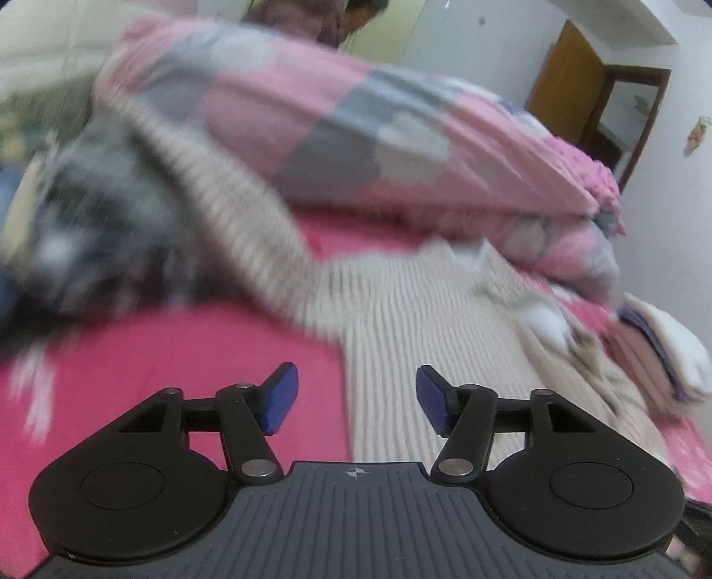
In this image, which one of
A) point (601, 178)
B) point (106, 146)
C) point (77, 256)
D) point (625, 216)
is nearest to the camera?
point (77, 256)

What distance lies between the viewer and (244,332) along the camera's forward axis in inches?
12.05

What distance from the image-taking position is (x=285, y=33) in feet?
1.922

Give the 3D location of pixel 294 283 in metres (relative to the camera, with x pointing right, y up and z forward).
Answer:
(-0.060, 0.009, 0.317)

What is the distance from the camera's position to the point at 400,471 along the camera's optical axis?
0.062m

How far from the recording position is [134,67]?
373 millimetres

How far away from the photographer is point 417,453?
24.9 centimetres

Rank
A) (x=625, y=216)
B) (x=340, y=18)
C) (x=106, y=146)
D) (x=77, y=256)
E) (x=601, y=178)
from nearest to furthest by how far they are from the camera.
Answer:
(x=77, y=256), (x=106, y=146), (x=340, y=18), (x=601, y=178), (x=625, y=216)

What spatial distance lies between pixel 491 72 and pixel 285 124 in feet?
7.530

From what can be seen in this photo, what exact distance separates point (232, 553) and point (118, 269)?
0.825 ft

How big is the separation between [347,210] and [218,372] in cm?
41.2

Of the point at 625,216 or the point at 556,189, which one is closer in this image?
the point at 556,189

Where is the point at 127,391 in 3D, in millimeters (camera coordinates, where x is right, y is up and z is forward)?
(-174, -75, 202)

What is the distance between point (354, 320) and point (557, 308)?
385 mm

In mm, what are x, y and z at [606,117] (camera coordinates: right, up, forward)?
(2080, 1461, 1899)

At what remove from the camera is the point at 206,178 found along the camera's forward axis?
0.266m

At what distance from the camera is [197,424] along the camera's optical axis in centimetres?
8.4

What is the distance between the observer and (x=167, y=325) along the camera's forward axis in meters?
0.270

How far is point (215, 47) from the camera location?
384mm

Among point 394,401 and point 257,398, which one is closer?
point 257,398

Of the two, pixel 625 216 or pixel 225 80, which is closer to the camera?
pixel 225 80

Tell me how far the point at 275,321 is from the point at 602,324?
2.652 feet

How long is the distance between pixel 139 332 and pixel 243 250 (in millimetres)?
124
